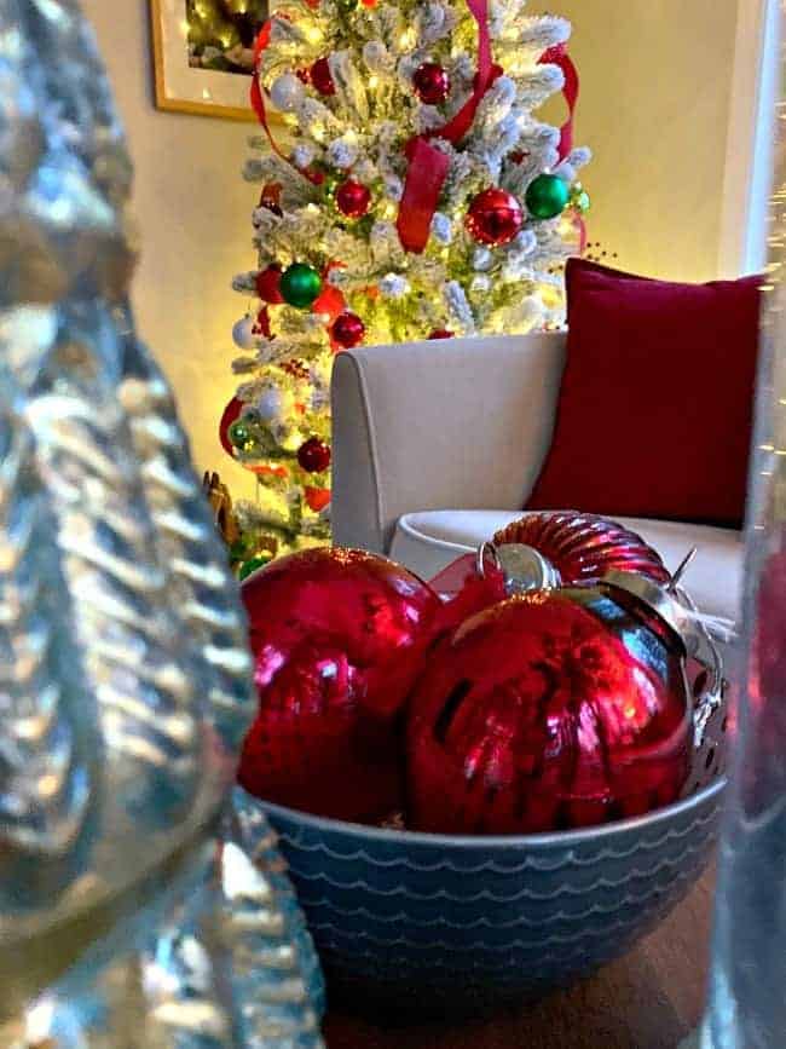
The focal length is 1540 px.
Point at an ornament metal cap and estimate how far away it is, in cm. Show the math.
Pixel: (519, 568)
Edges: (478, 552), (561, 583)
Span in the image = √((561 - 478)² + (583 - 552)²) = 89 px
True span ≈ 3.2 cm
Depth = focal length × true span / span in the image = 1540 × 3.2 / 89 = 55.4 cm
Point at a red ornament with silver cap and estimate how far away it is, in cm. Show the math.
Pixel: (560, 690)
Edges: (446, 833), (659, 559)
Span in the image = √((659 - 446)² + (833 - 559)²) = 347 px
True span ≈ 10.9 cm
Depth = focal length × true span / span in the image = 1540 × 10.9 / 347 = 48.4 cm
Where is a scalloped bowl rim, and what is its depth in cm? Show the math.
Pixel: (508, 837)
Edges: (272, 816), (722, 790)
Span in the image = √((722 - 272)² + (816 - 790)²) = 451 px
True span ≈ 13.8 cm
Depth = focal length × true span / span in the image = 1540 × 13.8 / 451 = 47.1 cm
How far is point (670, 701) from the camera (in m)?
0.487
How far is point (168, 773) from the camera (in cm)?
38.7
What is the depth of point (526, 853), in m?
0.469
